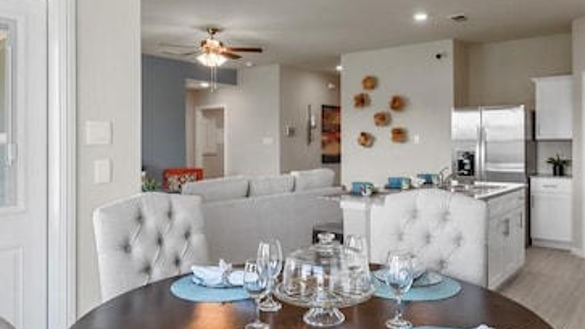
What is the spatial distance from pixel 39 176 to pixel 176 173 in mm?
4667

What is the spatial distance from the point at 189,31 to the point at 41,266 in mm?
4679

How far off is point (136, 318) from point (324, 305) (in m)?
0.53

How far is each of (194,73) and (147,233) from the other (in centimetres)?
701

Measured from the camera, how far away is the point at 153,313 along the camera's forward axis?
1445 millimetres

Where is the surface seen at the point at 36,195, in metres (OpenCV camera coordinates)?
(-1.17, 0.14, 2.31)

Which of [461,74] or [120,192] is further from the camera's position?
[461,74]

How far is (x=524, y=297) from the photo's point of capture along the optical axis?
4027 millimetres

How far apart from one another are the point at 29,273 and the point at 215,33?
15.3 feet

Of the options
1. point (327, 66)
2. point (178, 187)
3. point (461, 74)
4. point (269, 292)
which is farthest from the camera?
point (327, 66)

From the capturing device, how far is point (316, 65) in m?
9.06

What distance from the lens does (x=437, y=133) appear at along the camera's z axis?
270 inches

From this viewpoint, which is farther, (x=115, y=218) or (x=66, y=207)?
(x=66, y=207)

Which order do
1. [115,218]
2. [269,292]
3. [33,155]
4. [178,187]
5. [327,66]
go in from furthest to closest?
1. [327,66]
2. [178,187]
3. [33,155]
4. [115,218]
5. [269,292]

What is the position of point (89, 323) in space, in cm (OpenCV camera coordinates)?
(-54, 42, 138)

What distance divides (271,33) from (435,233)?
4881mm

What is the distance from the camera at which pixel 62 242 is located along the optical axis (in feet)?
7.65

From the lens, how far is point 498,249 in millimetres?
4015

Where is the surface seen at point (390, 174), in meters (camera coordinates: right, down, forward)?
(1.49, 0.15, 7.42)

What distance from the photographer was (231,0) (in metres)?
4.97

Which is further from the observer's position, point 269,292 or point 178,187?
point 178,187

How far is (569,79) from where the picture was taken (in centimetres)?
578

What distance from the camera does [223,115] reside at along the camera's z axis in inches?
428
